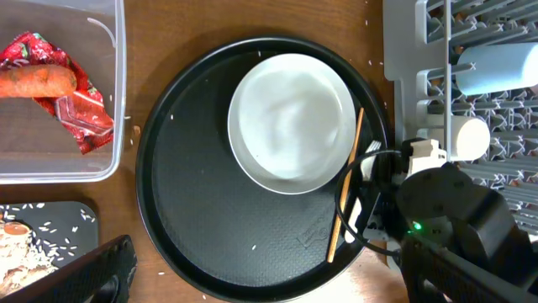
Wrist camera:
[INFO] left or right the chopstick at [361, 112]: Right.
[INFO] left or right the carrot at [34, 81]: Left.
[INFO] left or right the round black tray at [239, 235]: Left.
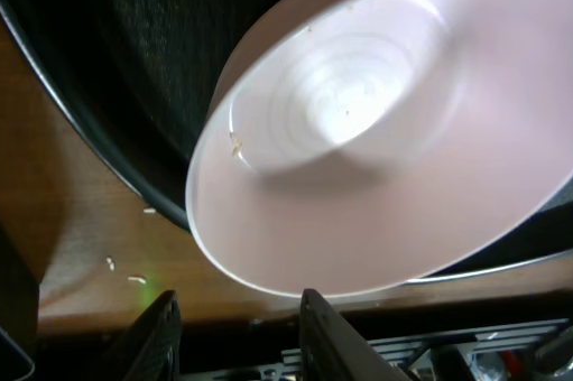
[INFO] left or right the shallow black tray at [126, 39]: Left.
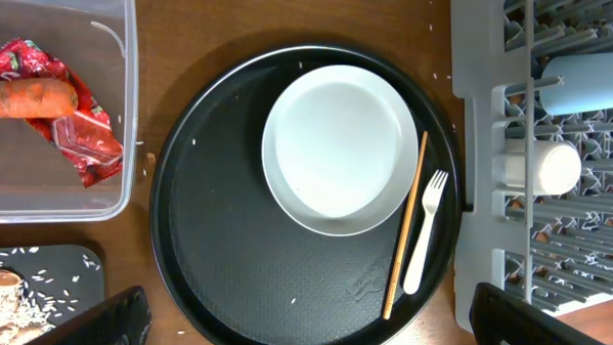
[INFO] left or right the white fork at [433, 190]: Right.
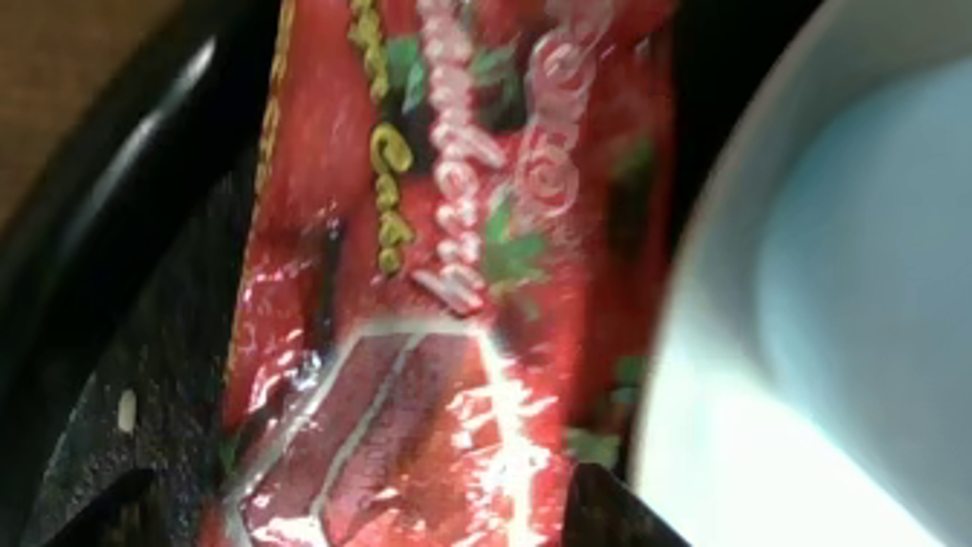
[INFO] left or right the red wrapper at [458, 238]: Right.
